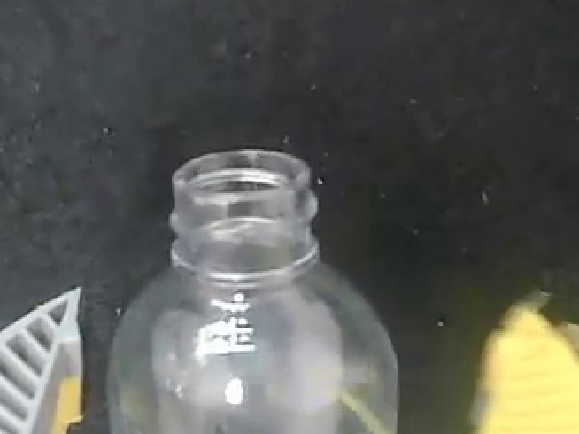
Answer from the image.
In this picture, how far from the camera is the spot at (532, 208)? Measure in cm.
=> 13.2 cm.
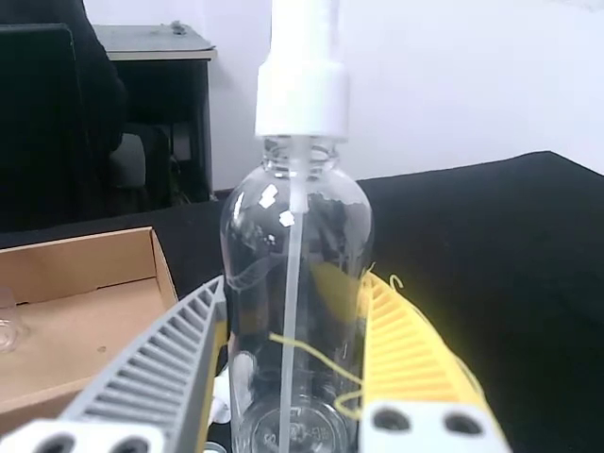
In this picture, how far from the camera is the bottle near (297, 237)? Measure in cm.
=> 10.2 cm.
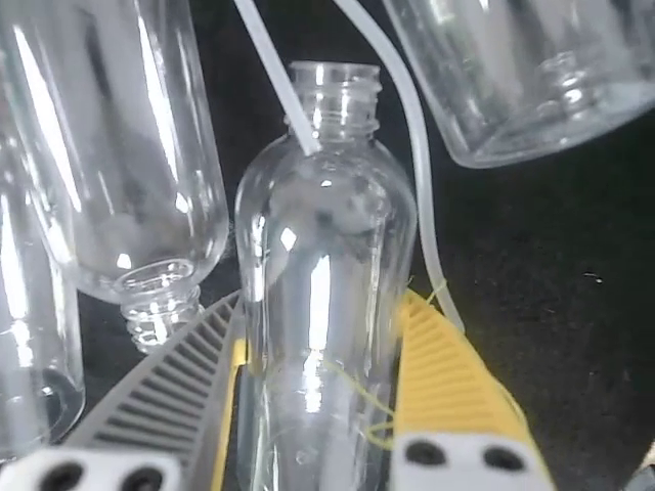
In this picture, how far from the camera is the spot at (644, 247)? Measure in cm.
=> 12.1 cm.
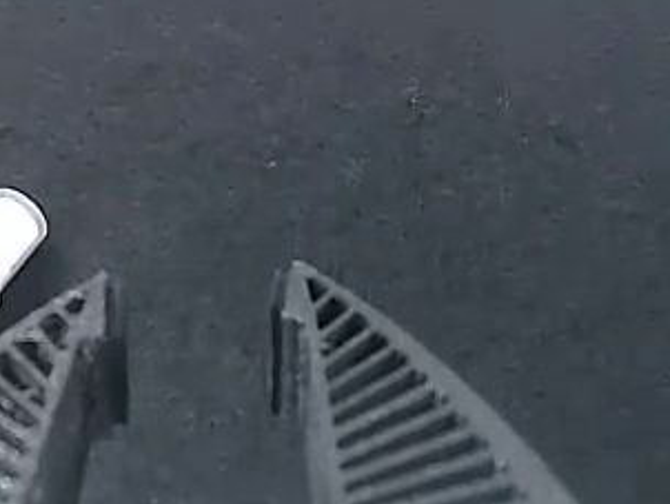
In this picture, how far from the camera is the spot at (112, 56)? Measure in cm.
=> 29.6 cm.
